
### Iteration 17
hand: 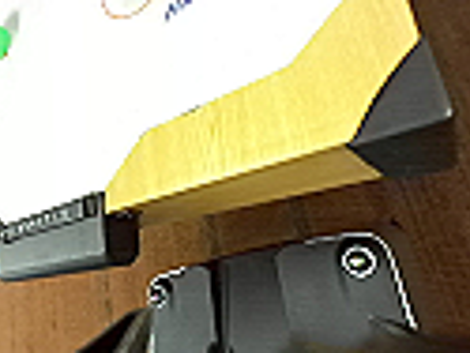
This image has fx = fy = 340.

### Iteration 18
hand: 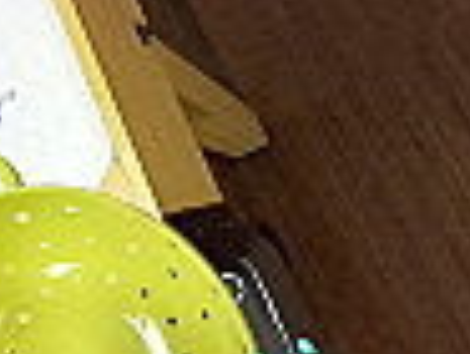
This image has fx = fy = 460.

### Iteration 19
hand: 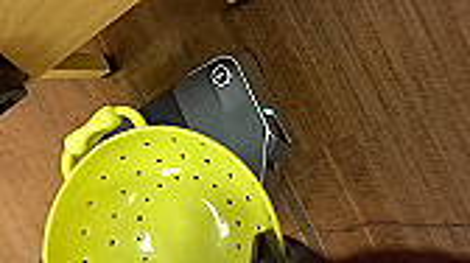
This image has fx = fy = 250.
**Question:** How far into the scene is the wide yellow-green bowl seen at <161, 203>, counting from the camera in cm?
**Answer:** 16.4

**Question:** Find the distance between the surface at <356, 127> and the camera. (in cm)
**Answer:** 86.4

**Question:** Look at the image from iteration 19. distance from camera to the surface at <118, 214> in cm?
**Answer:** 15.5

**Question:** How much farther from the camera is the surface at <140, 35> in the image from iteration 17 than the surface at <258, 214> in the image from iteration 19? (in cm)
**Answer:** 17.7

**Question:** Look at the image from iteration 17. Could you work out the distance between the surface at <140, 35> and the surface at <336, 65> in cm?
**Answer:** 20.5

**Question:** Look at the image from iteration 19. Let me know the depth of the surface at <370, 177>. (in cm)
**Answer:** 88.5

